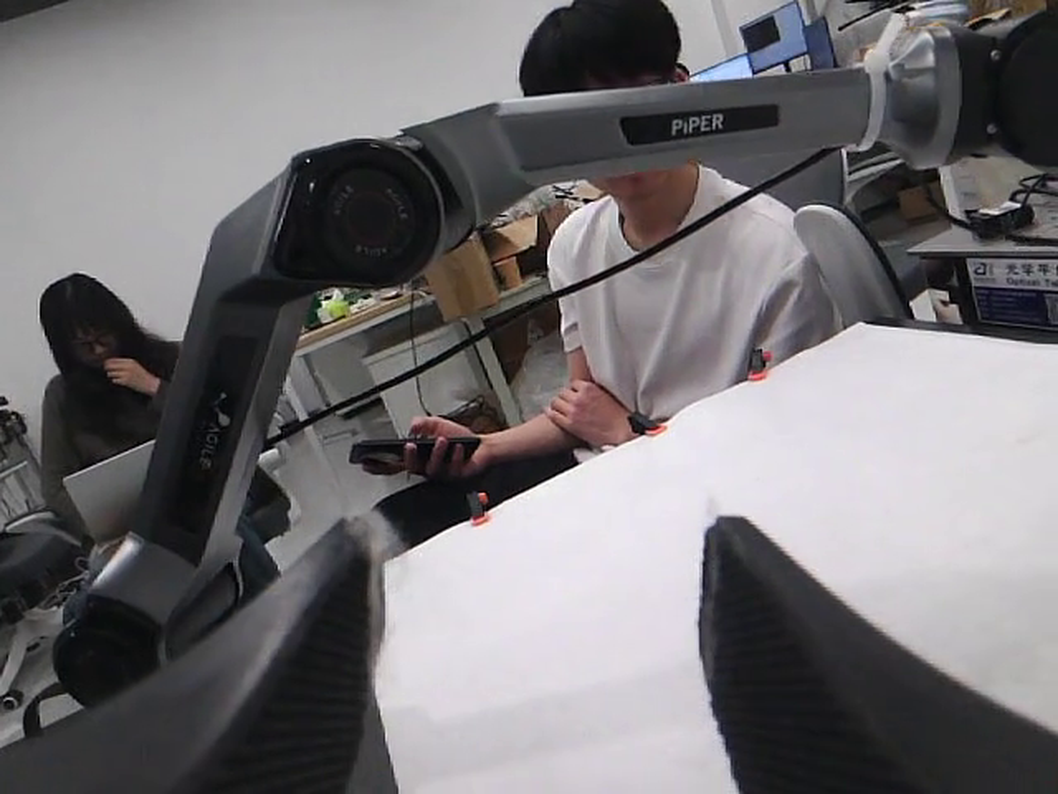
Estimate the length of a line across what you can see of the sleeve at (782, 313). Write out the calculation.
Real span ≈ 8.3 cm
Opposite edges: (757, 326), (827, 292)
Span in the image = sqrt((827 - 757)^2 + (326 - 292)^2) = 78 px
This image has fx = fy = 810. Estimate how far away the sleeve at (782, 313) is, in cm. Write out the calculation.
Depth = focal length * real span / span in the image = 810 * 8.3 / 78 = 86.2 cm
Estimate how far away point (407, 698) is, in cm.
52.6
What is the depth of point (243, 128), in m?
3.606
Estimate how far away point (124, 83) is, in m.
3.501
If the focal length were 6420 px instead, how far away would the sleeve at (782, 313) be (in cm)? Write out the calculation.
Depth = focal length * real span / span in the image = 6420 * 8.3 / 78 = 683.2 cm
